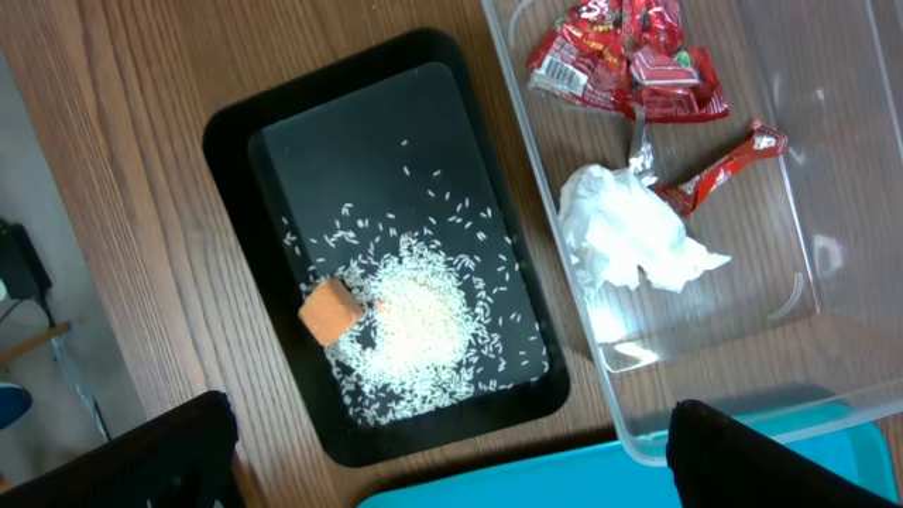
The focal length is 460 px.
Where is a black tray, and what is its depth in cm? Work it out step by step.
Position in the image: (353, 155)
Edge pixels: (321, 70), (449, 444)
Apparent size = sqrt((449 - 321)^2 + (444 - 70)^2) = 395 px
Real size: about 27.6 cm
Distance from the camera = focal length * real size / apparent size = 460 * 27.6 / 395 = 32.1 cm
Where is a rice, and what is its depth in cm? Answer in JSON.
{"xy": [416, 318], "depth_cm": 35.0}
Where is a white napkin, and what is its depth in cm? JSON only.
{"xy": [629, 232], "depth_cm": 27.4}
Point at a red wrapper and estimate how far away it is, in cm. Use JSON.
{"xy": [629, 57], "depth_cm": 28.5}
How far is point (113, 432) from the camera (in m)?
1.300
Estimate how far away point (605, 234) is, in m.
0.270
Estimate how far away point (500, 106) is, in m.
0.325
